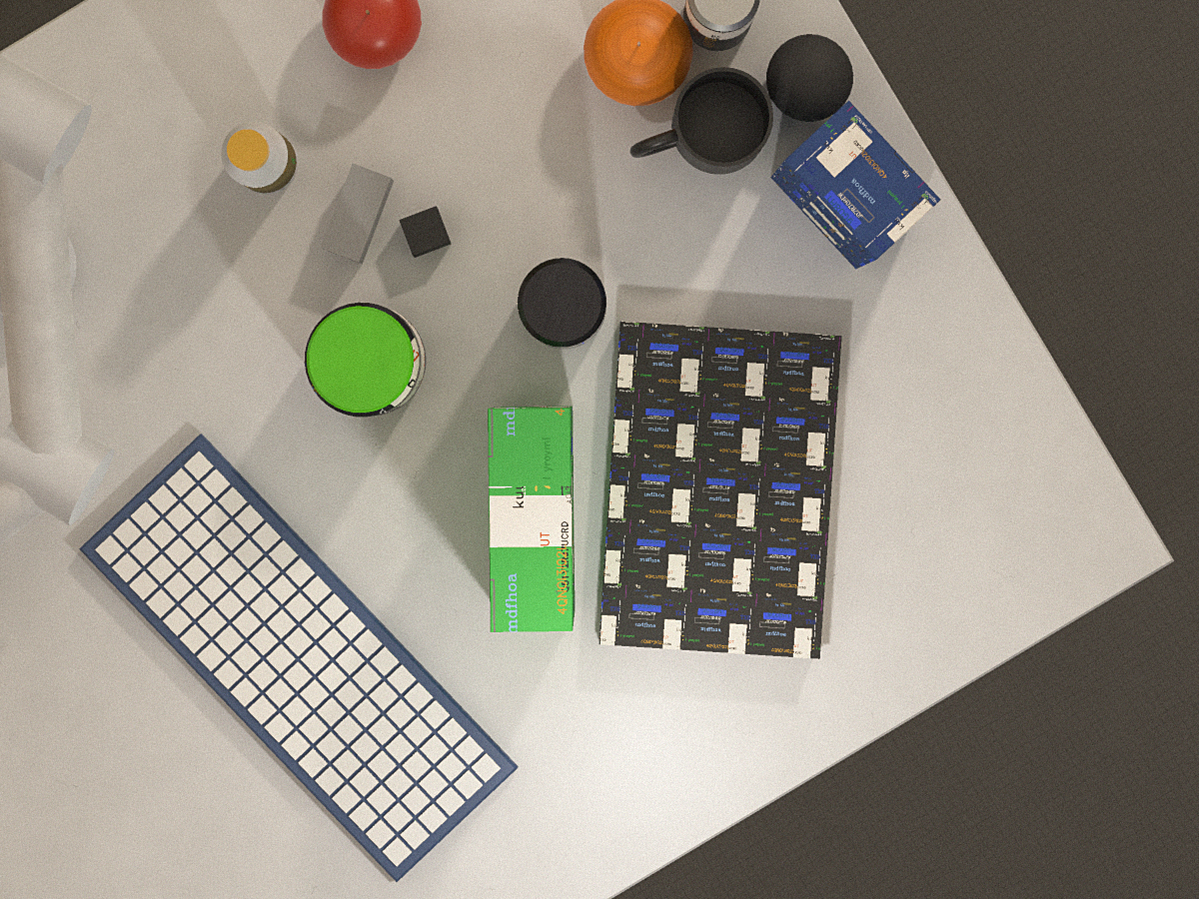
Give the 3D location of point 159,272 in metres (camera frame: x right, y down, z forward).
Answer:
(-0.343, -0.138, 2.267)

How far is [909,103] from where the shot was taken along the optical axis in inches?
114.86

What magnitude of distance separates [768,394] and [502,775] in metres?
0.361

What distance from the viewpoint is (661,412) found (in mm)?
2242

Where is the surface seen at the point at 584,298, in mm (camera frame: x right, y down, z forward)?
(-11, -112, 2146)

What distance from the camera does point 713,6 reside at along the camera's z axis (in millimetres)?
2129

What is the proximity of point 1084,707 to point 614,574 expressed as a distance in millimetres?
851

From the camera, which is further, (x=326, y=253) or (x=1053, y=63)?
(x=1053, y=63)

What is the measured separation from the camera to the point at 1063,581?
7.455 ft

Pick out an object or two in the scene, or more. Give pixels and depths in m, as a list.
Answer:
- ball (809,78): 2.198 m
- block (425,232): 2.239 m

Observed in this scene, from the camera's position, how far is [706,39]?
219.9 cm

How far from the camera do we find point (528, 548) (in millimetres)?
2081

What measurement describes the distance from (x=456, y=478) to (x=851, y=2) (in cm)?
87.7

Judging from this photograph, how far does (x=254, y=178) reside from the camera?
2.165m

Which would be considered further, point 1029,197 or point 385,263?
point 1029,197

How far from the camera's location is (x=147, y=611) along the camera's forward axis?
7.411 feet

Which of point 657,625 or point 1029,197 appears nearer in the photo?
point 657,625

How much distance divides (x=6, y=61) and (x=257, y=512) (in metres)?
0.429
